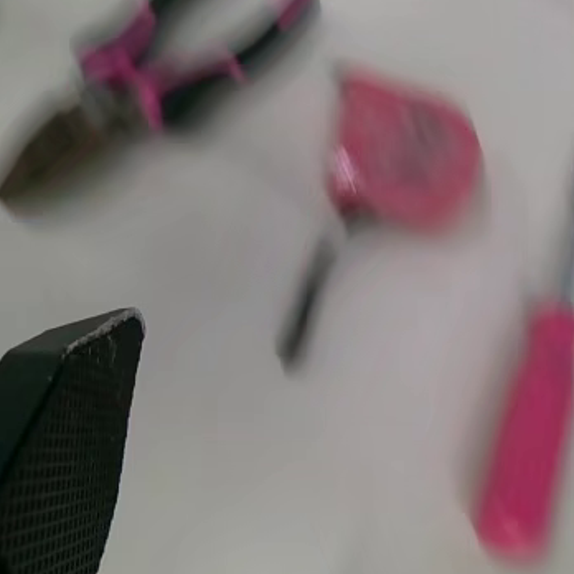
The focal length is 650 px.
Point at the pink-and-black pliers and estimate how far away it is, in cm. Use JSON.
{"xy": [132, 89], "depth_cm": 22.2}
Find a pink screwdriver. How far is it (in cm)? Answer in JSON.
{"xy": [517, 497], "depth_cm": 17.9}
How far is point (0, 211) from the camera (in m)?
0.21
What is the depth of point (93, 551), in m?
0.08
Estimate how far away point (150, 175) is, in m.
0.22
